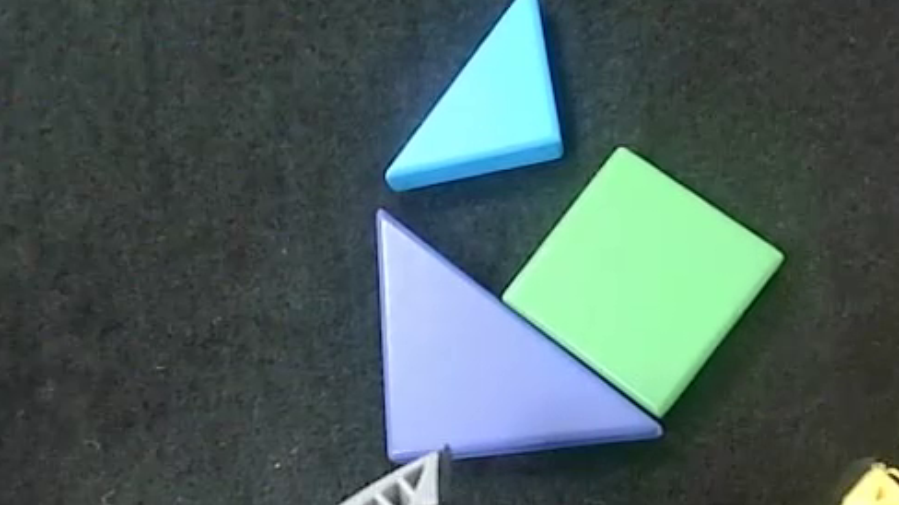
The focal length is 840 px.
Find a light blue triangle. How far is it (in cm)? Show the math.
Pixel: (483, 100)
Endpoints: (454, 80), (557, 157)
Apparent span = sqrt((557 - 454)^2 + (157 - 80)^2) = 129 px
Actual span: about 2.4 cm
Distance from the camera = focal length * actual span / apparent span = 840 * 2.4 / 129 = 15.6 cm
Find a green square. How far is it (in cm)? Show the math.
Pixel: (643, 279)
Endpoints: (580, 360), (702, 199)
Apparent span = sqrt((702 - 580)^2 + (360 - 199)^2) = 202 px
Actual span: about 3.4 cm
Distance from the camera = focal length * actual span / apparent span = 840 * 3.4 / 202 = 14.1 cm
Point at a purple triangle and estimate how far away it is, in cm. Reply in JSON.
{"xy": [465, 364], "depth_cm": 14.2}
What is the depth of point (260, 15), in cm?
17.8
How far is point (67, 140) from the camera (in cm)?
17.9
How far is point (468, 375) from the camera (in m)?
0.142
